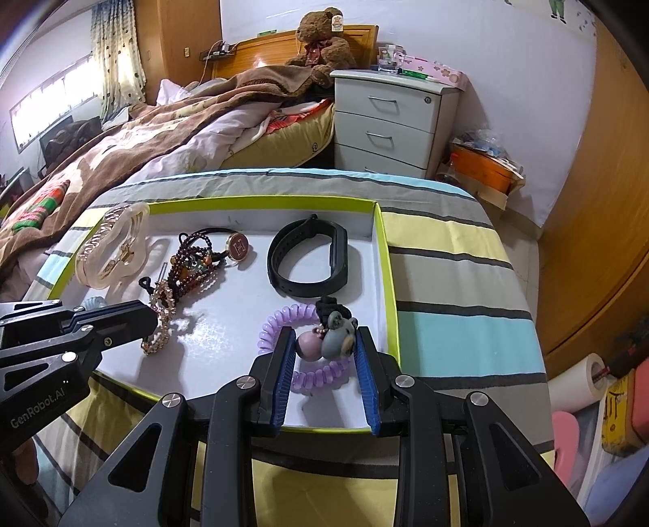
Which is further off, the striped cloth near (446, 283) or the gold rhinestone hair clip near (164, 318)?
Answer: The striped cloth is the farther one.
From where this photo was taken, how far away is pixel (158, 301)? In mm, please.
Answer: Estimated at 140 millimeters.
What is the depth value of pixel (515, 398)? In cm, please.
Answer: Depth: 10.6 centimeters.
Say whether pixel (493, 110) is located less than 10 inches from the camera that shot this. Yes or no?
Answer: No
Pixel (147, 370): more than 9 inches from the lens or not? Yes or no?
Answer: No
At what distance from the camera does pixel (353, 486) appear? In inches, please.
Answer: 3.4 inches from the camera.
